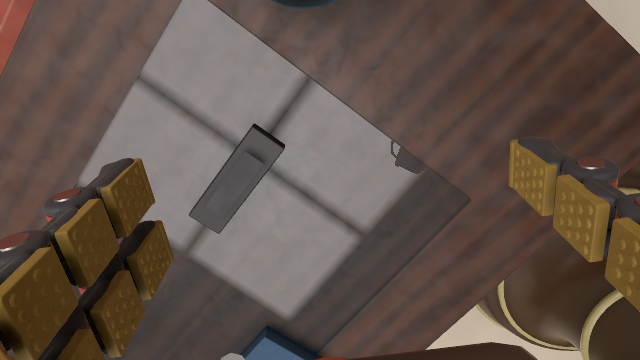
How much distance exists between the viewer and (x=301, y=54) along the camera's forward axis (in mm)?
539

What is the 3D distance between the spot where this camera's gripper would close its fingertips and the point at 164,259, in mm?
69

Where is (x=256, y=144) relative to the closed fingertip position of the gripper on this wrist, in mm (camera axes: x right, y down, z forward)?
(-85, -47, 399)

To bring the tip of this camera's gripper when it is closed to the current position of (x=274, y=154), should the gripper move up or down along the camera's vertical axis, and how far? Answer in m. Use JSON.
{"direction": "up", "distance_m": 0.035}

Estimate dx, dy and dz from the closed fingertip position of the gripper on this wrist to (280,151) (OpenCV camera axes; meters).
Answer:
(-0.055, -0.039, 0.402)

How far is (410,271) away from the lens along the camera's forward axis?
66.5cm

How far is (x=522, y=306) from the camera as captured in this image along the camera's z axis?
1.016 meters

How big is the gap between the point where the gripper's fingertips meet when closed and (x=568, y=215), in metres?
0.079

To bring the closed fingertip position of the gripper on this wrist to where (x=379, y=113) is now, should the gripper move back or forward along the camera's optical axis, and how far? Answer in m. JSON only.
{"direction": "forward", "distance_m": 0.399}

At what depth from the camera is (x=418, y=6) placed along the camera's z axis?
1.692 feet

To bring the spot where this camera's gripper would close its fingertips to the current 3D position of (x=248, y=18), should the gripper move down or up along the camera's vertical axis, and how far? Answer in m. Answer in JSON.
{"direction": "up", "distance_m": 0.191}

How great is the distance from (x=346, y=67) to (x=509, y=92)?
205 mm

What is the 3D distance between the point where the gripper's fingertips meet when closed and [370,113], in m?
0.413

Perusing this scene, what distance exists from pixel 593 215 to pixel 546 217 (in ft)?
1.857

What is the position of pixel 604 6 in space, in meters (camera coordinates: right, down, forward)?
(0.616, -0.375, 0.967)

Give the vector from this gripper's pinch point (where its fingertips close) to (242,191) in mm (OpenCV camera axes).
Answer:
(-106, 13, 417)

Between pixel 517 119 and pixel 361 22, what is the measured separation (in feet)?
0.767

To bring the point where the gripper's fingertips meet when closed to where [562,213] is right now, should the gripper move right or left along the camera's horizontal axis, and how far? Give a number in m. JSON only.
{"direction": "right", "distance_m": 0.068}

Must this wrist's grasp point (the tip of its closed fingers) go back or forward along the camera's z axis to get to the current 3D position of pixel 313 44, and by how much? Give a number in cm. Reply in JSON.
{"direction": "forward", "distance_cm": 36.5}

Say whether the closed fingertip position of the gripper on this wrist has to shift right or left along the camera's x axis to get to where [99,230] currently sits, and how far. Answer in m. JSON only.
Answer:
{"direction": "left", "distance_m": 0.068}
